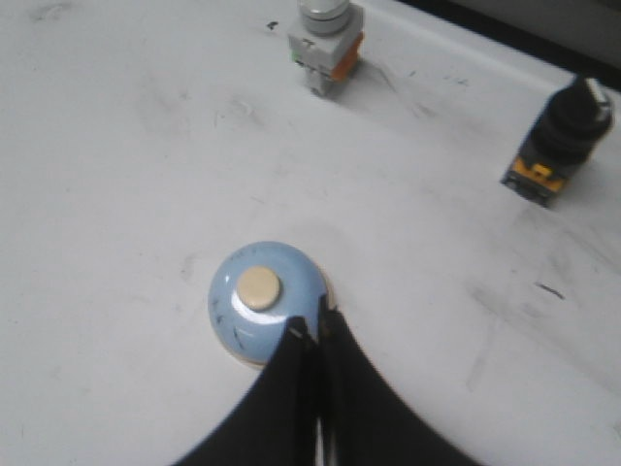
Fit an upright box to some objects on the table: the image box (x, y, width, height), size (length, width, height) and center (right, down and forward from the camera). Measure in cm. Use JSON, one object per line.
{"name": "black yellow bottle", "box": [503, 77, 110, 130], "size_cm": [2.7, 2.4, 6.5], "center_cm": [11.1, -3.8, 21.7]}

